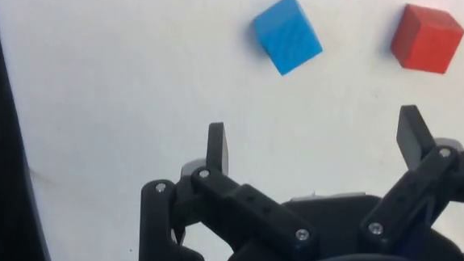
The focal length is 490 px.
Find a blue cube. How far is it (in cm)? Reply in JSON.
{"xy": [287, 34], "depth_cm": 48.4}
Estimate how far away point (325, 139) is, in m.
0.632
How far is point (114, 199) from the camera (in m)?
0.676
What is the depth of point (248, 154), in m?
0.640
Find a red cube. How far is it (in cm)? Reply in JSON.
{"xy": [427, 39], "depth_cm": 50.2}
